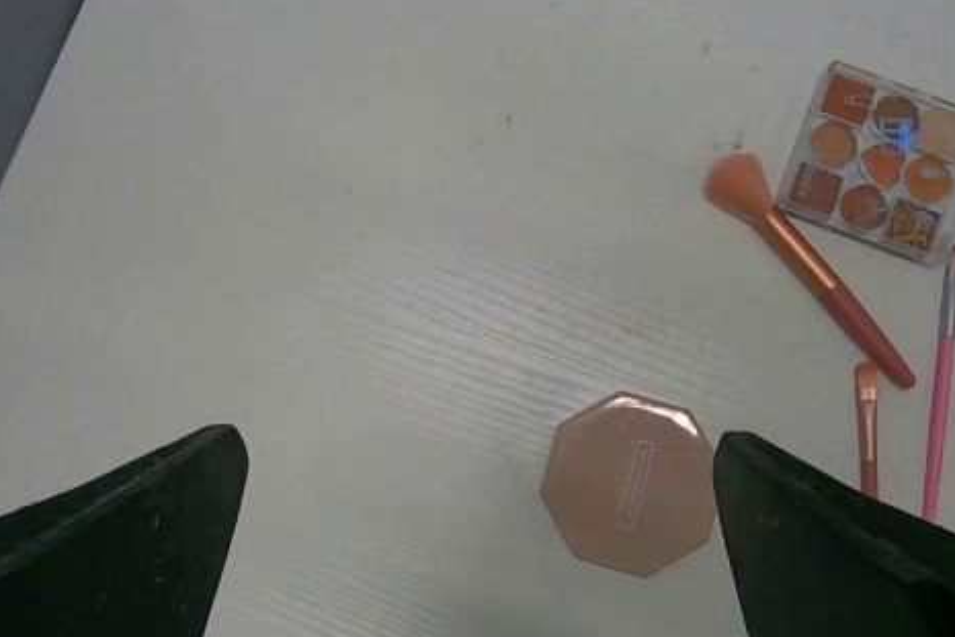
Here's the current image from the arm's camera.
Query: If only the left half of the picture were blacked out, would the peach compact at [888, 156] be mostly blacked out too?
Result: No
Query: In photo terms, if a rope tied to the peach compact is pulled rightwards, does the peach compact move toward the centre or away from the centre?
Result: Away from the centre
